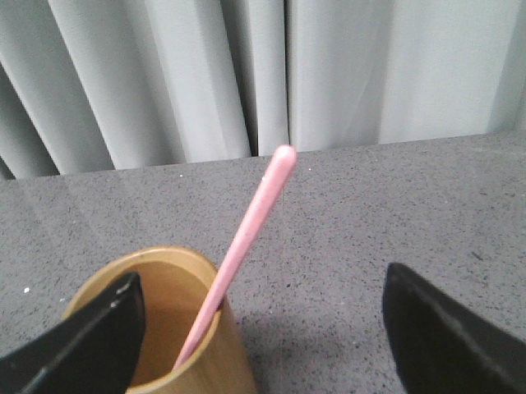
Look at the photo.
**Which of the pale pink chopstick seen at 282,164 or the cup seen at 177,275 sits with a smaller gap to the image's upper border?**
The pale pink chopstick.

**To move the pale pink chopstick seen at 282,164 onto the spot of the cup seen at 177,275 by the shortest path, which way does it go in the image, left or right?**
Left.

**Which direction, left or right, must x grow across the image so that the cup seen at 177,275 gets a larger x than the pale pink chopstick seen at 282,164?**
Left.

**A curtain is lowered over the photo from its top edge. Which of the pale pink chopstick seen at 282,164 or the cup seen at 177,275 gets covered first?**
The pale pink chopstick.

